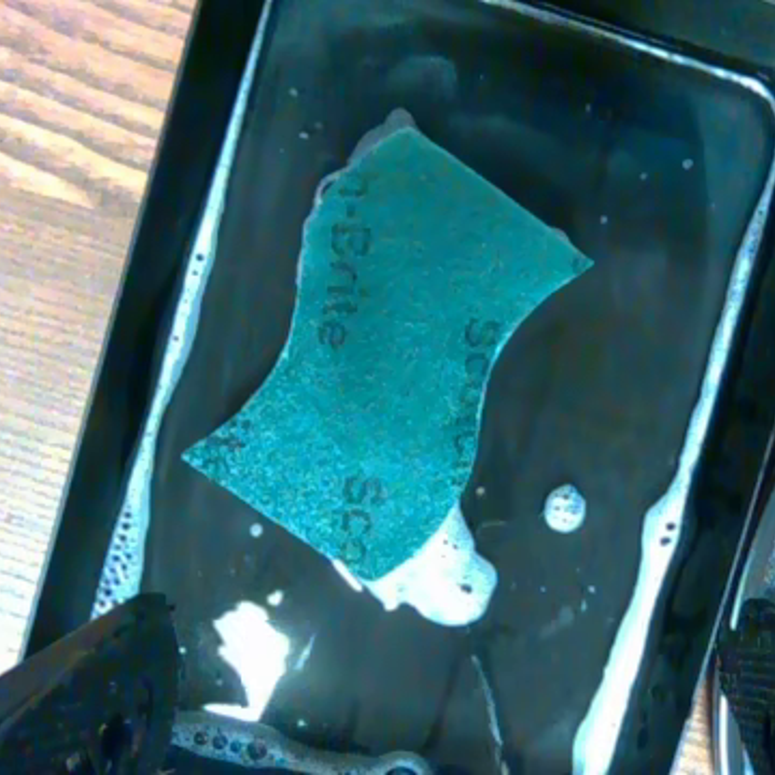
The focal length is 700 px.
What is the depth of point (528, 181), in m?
0.229
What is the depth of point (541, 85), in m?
0.228
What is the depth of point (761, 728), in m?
0.085
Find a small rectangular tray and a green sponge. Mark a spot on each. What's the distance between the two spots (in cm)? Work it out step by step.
Small rectangular tray: at (664, 280), depth ≈ 23.4 cm
Green sponge: at (395, 354), depth ≈ 20.1 cm
Offset across the image ≈ 9.1 cm
Depth offset = 23.4 - 20.1 = 3.3 cm
Distance = √(offset across the image² + depth offset²) = √(9.1² + 3.3²) = 9.7 cm
